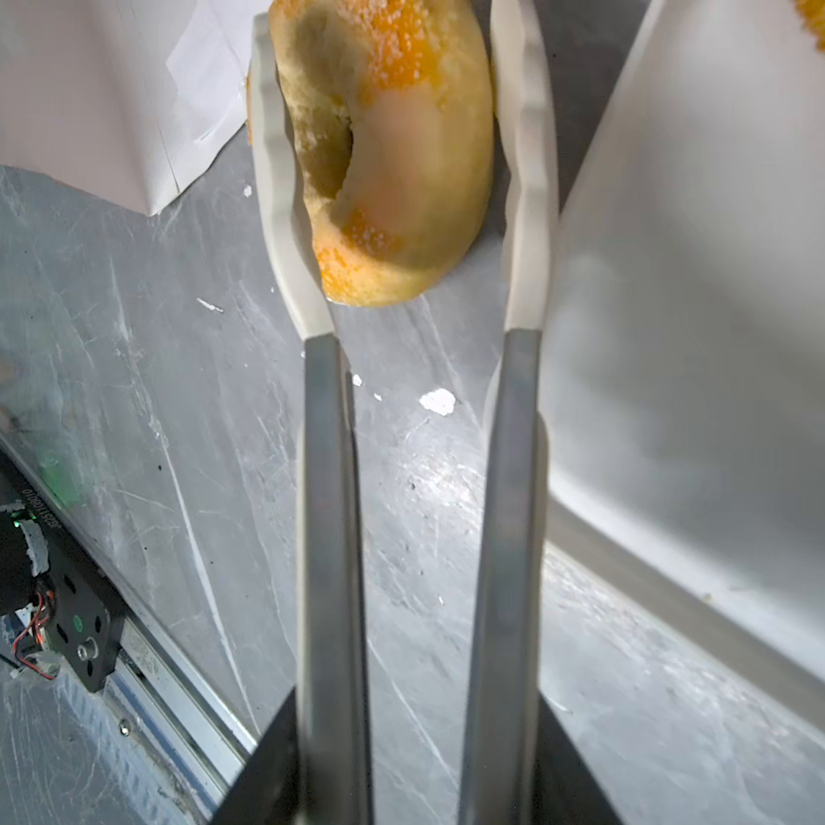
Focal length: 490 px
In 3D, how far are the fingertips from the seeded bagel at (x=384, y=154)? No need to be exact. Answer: 12cm
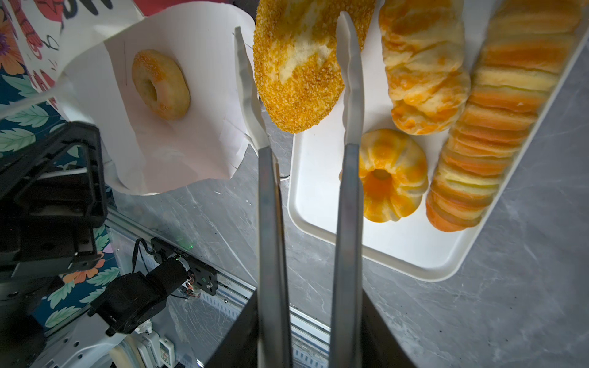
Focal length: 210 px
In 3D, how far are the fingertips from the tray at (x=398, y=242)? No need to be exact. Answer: 21cm
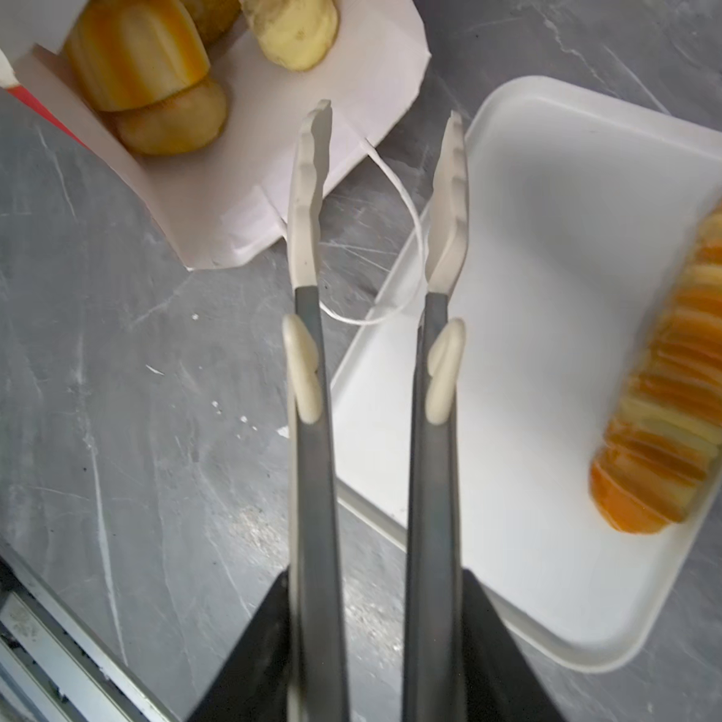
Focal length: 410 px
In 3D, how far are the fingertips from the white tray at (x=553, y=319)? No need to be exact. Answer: 22cm
